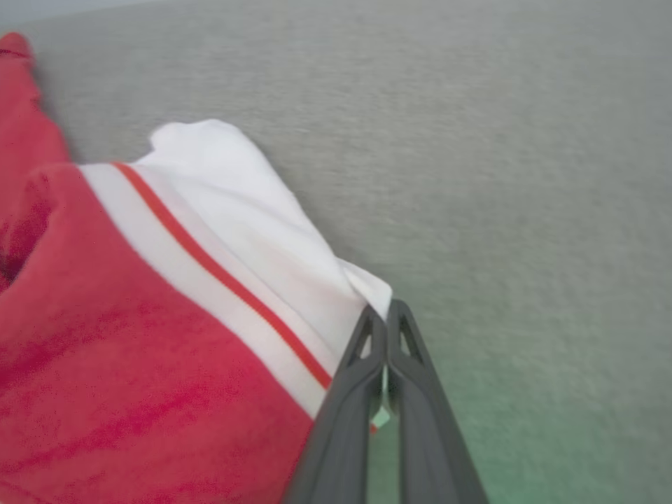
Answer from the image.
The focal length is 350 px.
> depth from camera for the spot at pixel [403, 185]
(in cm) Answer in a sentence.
From where the picture was taken, the spot at pixel [403, 185] is about 17.1 cm away.
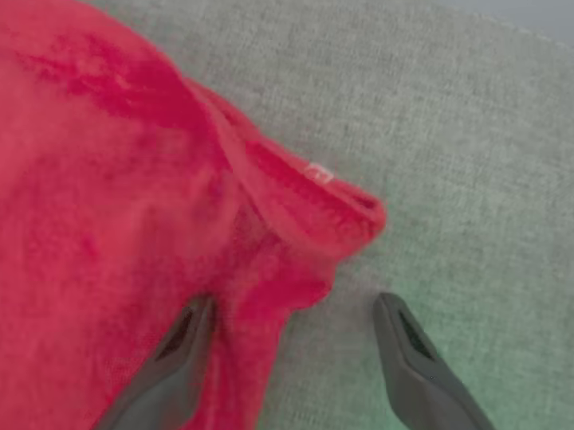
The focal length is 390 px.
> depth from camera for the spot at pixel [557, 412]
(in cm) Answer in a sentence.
From where the picture was taken, the spot at pixel [557, 412] is about 11.9 cm away.
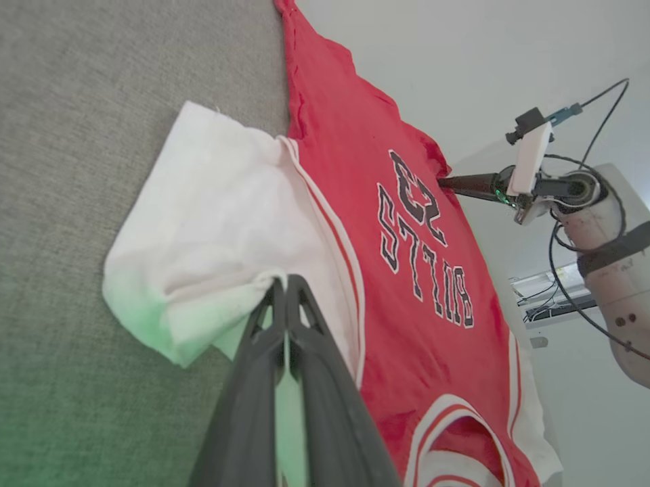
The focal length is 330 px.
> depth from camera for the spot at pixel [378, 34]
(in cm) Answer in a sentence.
From where the picture was taken, the spot at pixel [378, 34] is about 51.6 cm away.
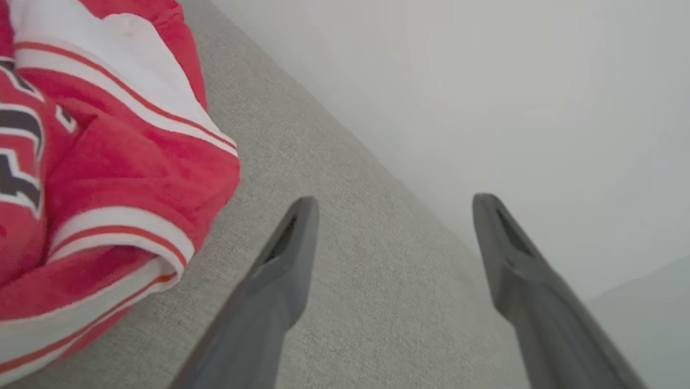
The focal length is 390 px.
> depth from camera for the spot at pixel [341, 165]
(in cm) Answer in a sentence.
From where the picture was taken, the spot at pixel [341, 165] is about 38.7 cm away.
